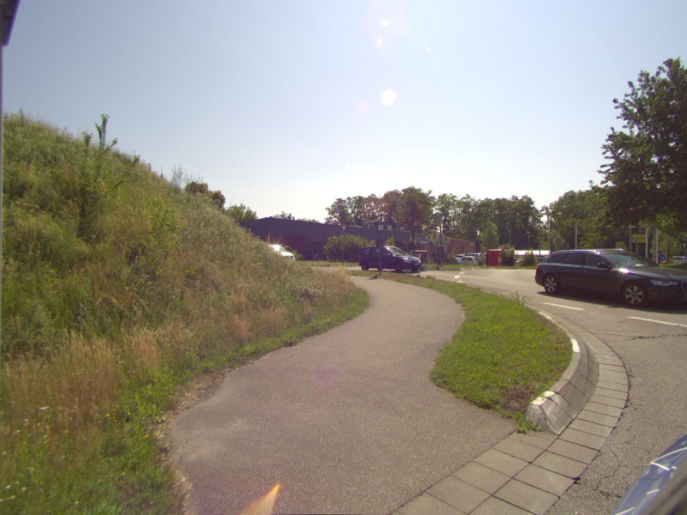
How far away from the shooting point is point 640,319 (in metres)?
9.54

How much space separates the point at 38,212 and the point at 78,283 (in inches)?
116

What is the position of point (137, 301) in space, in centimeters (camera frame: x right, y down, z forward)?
(-365, 75, 738)

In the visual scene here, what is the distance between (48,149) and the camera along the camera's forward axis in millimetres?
10025

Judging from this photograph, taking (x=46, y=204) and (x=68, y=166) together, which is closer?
(x=46, y=204)

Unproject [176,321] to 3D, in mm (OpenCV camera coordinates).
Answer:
(-2559, 944, 6401)

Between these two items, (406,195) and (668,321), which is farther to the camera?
(406,195)

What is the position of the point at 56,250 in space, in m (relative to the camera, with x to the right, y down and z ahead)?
(-5.06, -0.11, 7.27)

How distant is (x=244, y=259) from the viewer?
1136cm

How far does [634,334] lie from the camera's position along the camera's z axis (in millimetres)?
7923

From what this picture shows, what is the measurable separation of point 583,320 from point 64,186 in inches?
450

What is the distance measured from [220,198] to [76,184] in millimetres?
57603

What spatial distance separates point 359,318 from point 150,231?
17.2 feet

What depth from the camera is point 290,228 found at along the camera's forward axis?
67841 mm

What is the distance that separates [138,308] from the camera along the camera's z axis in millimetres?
7287

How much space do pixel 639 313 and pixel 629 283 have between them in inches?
76.8

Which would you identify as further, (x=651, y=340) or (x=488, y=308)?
(x=488, y=308)

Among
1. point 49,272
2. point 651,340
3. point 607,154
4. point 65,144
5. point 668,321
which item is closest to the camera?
point 49,272

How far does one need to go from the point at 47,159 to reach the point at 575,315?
12.8m

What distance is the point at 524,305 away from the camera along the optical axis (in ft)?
34.9

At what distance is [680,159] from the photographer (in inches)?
850

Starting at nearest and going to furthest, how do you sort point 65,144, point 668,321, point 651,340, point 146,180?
point 651,340, point 668,321, point 65,144, point 146,180

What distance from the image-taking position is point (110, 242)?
347 inches
